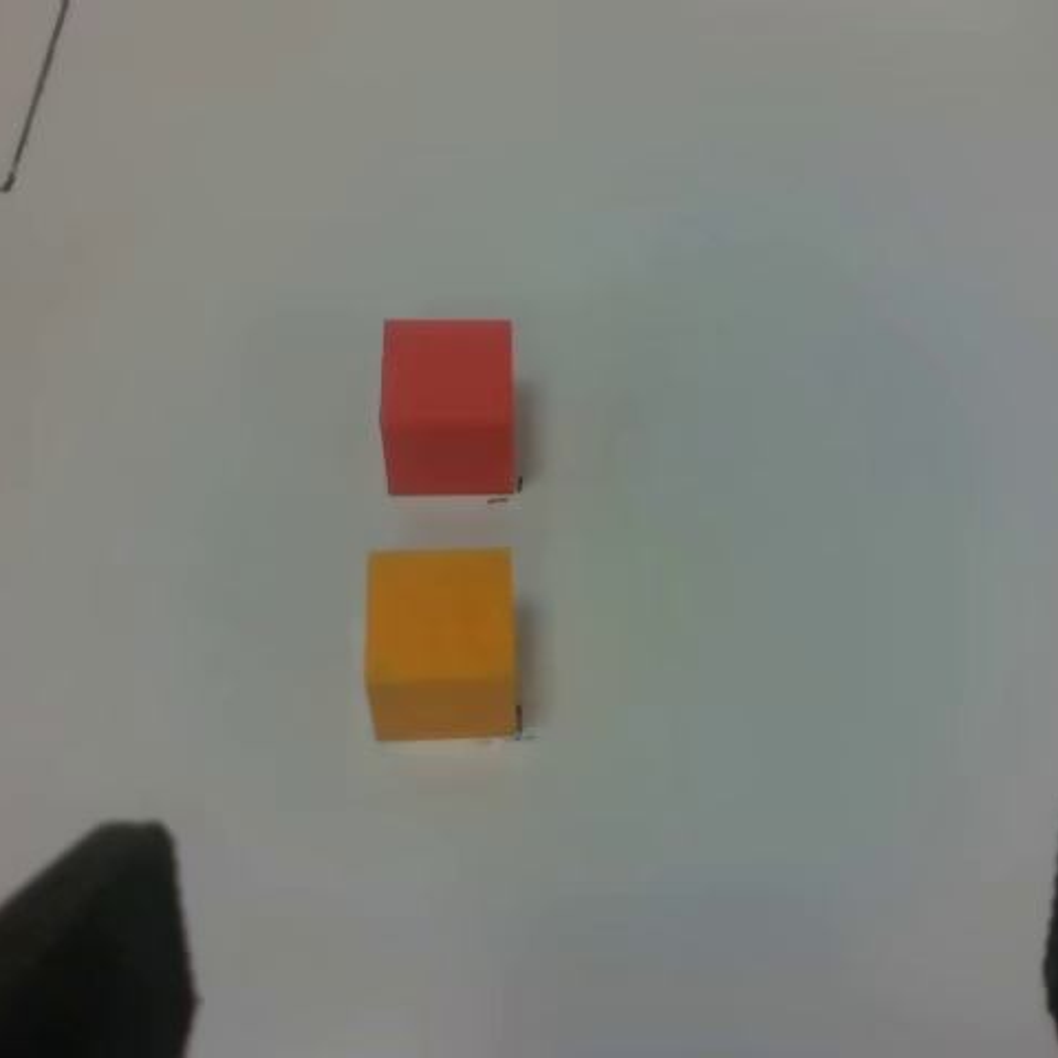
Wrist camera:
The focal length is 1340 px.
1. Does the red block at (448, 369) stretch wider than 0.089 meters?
nope
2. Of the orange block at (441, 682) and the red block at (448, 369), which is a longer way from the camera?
red block
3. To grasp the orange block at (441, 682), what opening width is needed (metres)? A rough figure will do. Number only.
0.04
